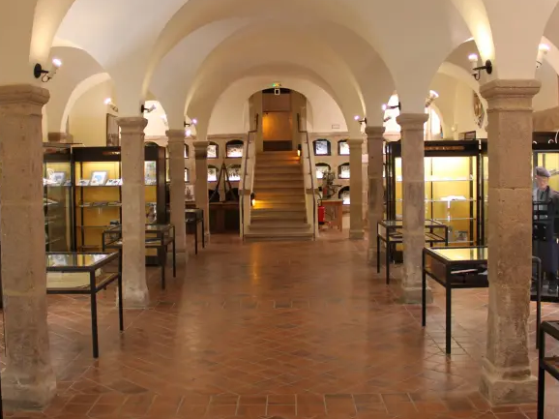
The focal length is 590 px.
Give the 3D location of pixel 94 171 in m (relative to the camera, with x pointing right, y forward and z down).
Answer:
(-3.84, 12.26, -0.79)

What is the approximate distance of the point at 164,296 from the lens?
939 centimetres

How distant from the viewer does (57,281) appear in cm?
632

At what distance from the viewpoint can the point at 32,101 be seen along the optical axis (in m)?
4.97

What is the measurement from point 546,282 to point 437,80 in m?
11.5

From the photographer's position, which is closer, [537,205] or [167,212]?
[537,205]

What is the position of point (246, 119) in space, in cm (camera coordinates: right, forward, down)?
(-138, 2435, -372)

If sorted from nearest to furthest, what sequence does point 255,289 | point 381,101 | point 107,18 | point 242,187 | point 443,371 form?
point 443,371, point 107,18, point 255,289, point 381,101, point 242,187

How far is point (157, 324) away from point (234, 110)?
56.5ft

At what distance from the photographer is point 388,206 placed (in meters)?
12.1

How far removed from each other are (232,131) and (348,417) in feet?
66.3

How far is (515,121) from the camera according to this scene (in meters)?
4.95

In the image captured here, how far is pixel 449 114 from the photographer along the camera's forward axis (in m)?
19.1

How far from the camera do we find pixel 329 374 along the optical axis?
5757 mm

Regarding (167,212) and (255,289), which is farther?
(167,212)

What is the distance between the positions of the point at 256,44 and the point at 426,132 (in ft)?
38.1

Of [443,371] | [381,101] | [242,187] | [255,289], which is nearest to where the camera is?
[443,371]

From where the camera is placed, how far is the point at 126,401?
5175mm

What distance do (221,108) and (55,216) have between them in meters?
13.3

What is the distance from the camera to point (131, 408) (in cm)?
501

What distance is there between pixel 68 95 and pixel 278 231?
6.59 metres

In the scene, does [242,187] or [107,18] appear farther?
[242,187]

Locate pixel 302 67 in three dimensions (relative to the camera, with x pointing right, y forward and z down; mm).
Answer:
(677, 17521, -4238)
